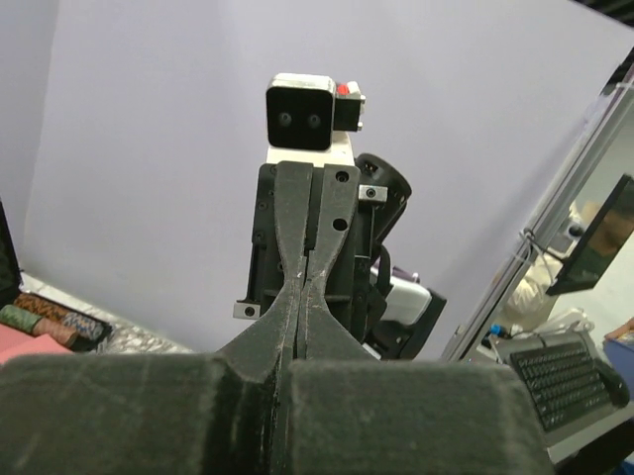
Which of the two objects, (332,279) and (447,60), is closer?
(332,279)

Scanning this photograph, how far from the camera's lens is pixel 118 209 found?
87.9 cm

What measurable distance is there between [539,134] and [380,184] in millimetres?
553

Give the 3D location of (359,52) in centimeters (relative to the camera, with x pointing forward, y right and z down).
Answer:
(70.8, 7.2, -34.8)

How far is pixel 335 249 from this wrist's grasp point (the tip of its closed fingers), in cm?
4.6

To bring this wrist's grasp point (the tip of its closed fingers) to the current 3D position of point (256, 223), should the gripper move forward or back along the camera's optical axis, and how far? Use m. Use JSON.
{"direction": "forward", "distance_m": 0.080}

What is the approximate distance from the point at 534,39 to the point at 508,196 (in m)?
0.275

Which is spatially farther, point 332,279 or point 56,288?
point 56,288

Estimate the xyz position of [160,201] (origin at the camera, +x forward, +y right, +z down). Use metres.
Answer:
(0.857, -0.352, -0.091)

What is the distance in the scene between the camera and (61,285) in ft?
3.159

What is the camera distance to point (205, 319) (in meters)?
0.930

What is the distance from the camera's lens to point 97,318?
0.818 m

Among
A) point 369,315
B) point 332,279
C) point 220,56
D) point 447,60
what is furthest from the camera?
point 220,56

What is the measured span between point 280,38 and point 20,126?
57.1 cm

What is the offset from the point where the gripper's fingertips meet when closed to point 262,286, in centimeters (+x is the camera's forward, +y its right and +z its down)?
(8.2, -2.8, 0.8)

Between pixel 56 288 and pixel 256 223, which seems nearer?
pixel 256 223

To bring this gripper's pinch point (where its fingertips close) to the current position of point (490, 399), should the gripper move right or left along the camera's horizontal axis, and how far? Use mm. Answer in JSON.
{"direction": "right", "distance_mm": 20}

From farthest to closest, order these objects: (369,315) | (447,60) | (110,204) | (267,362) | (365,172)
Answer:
(110,204) → (447,60) → (369,315) → (365,172) → (267,362)

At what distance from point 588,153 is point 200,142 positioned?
29.09 inches

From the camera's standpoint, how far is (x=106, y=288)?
94.6cm

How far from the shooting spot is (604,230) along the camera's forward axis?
23.79 inches

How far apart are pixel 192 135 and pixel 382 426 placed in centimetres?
85.0

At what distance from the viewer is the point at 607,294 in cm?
271.6

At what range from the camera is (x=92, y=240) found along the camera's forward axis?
0.913m

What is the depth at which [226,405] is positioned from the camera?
0.044 metres

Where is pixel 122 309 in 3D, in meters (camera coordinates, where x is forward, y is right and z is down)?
(0.957, -0.490, 0.166)

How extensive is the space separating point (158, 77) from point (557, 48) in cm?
74.5
